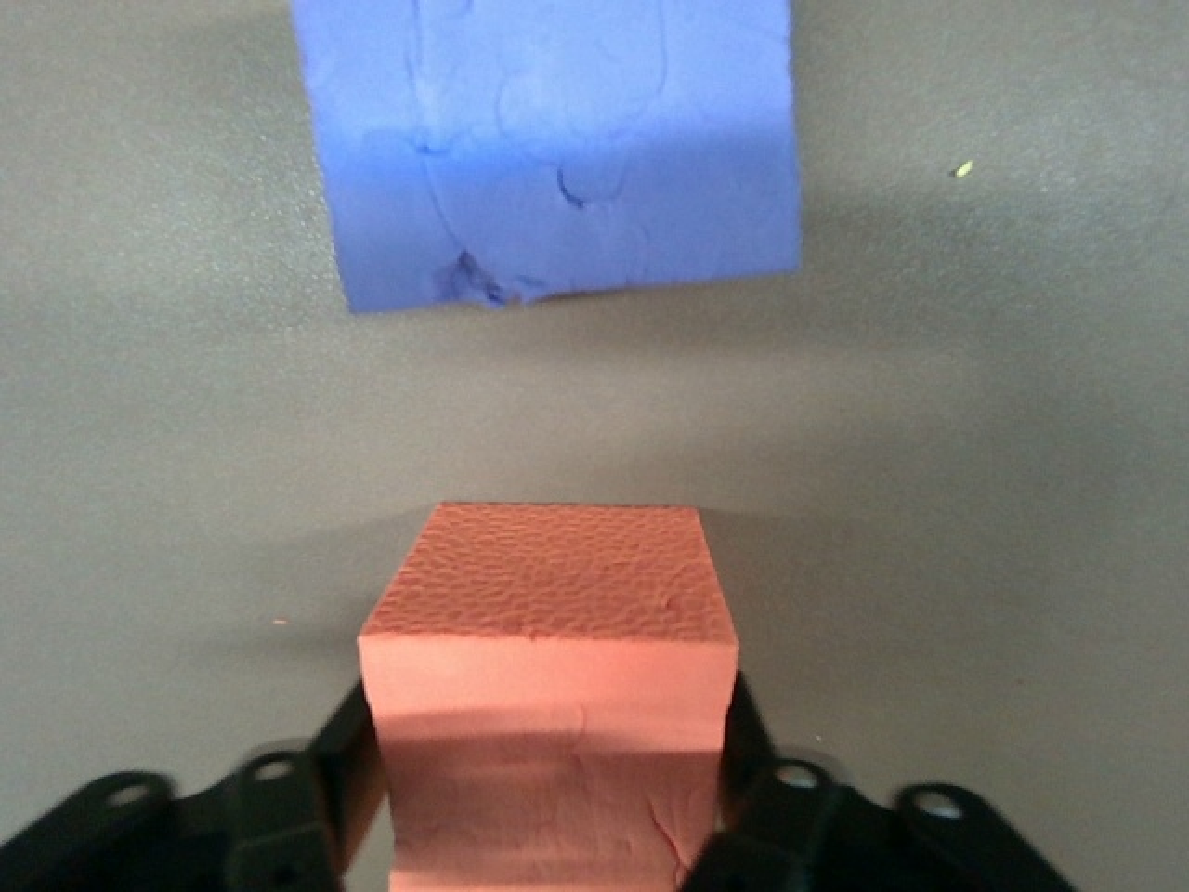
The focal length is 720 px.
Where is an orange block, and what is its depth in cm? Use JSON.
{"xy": [550, 649], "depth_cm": 11.6}
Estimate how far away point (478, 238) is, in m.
0.091
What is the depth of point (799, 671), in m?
0.177
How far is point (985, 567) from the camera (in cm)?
16.9
